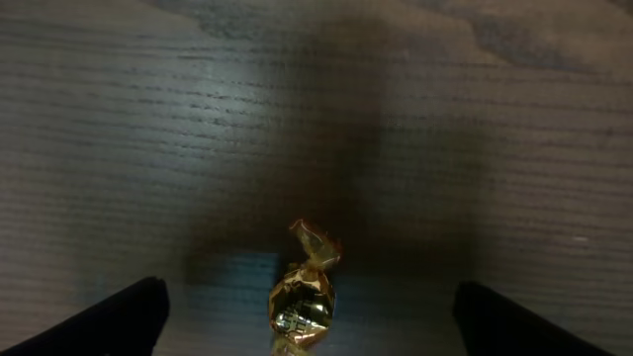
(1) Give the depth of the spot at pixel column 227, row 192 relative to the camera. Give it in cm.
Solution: 10.6cm
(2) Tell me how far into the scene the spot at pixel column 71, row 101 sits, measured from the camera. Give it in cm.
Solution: 10.0cm
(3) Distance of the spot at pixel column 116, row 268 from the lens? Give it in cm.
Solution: 11.1cm
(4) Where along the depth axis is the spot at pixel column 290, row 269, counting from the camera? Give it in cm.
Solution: 10.7cm
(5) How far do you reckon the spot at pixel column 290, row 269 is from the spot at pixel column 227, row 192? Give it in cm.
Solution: 3.3cm
